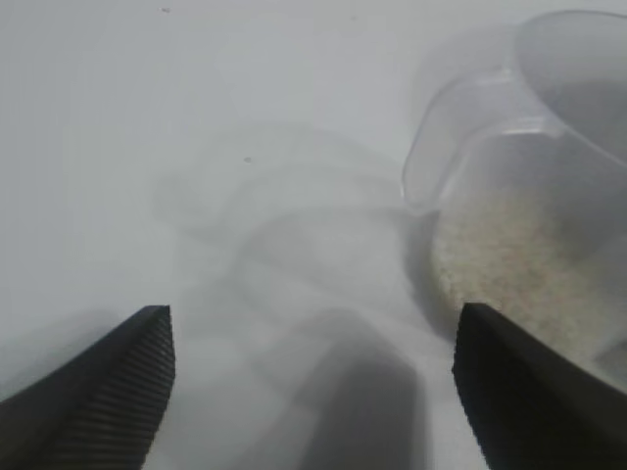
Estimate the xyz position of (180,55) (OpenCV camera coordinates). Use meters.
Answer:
(-0.065, -0.078, 0.239)

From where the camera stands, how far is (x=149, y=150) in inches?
7.69

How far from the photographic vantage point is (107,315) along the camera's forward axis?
148mm

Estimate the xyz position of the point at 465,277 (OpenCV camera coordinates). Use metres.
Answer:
(0.046, 0.017, 0.159)

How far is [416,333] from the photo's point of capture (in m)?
0.16

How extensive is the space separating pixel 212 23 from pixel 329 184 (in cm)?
12.4

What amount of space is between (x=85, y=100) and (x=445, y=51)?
181 millimetres

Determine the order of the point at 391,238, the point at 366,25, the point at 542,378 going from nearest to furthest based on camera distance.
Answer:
the point at 542,378, the point at 391,238, the point at 366,25

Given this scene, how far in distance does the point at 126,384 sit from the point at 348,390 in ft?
0.21

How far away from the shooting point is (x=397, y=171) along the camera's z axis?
0.20m

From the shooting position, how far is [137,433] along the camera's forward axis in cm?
10.3

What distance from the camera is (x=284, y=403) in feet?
0.45

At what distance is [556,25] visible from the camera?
1.010ft

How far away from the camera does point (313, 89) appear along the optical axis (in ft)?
0.77

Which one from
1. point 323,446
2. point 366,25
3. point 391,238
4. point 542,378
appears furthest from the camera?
point 366,25

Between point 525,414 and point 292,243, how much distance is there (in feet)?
0.33

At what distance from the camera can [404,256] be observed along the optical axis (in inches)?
6.93

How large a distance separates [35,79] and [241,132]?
0.294ft

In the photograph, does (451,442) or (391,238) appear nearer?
(451,442)

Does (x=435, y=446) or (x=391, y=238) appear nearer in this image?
(x=435, y=446)

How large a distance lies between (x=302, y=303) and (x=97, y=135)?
0.351ft

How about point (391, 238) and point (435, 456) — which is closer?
point (435, 456)

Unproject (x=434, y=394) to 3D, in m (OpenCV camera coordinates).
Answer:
(0.033, 0.049, 0.144)
